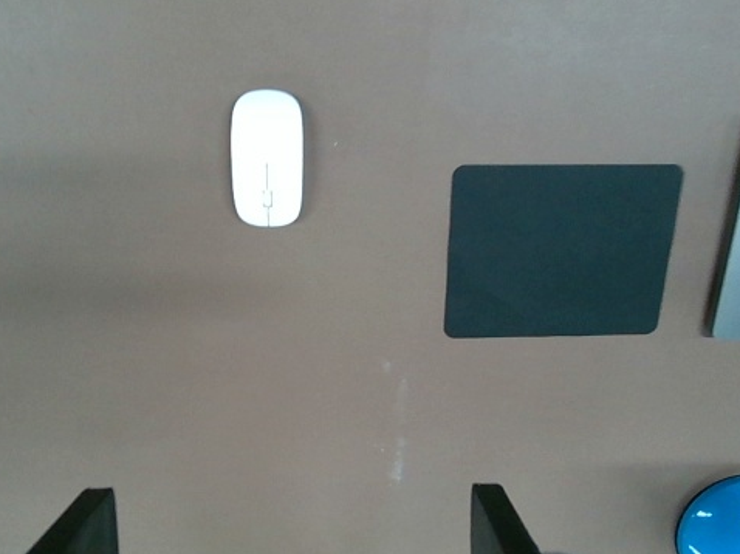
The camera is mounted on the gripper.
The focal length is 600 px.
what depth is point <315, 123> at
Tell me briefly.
In this image, the depth of point <315, 123> is roughly 0.495 m.
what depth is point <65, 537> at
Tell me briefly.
In this image, the depth of point <65, 537> is roughly 0.121 m.
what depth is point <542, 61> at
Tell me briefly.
In this image, the depth of point <542, 61> is roughly 0.495 m.
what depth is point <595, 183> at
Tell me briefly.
In this image, the depth of point <595, 183> is roughly 0.533 m.
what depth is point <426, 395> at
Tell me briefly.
In this image, the depth of point <426, 395> is roughly 0.589 m.
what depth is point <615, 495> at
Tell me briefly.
In this image, the depth of point <615, 495> is roughly 0.652 m.
